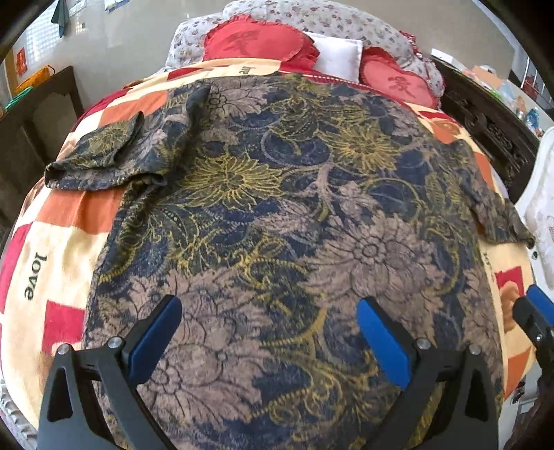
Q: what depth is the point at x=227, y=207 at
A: about 0.190 m
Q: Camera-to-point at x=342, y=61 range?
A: about 0.550 m
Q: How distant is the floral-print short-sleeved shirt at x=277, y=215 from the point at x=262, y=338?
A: about 0.104 m
